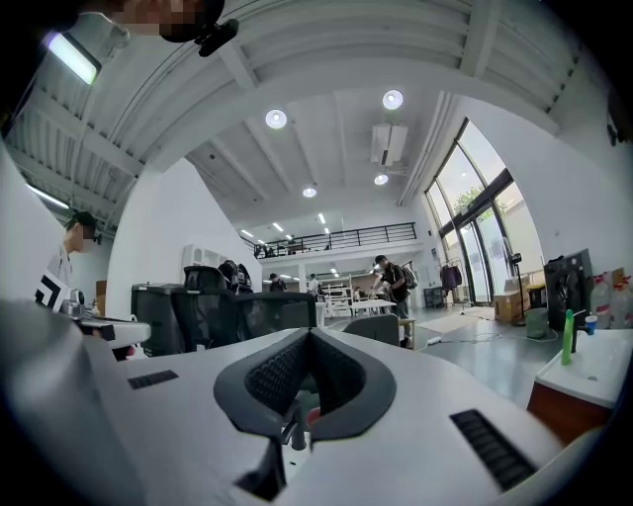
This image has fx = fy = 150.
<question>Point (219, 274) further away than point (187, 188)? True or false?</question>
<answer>false</answer>
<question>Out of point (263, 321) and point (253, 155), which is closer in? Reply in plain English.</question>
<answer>The closer one is point (263, 321).</answer>
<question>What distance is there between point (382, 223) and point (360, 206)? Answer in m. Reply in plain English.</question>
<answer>Just about 1.09 m.</answer>
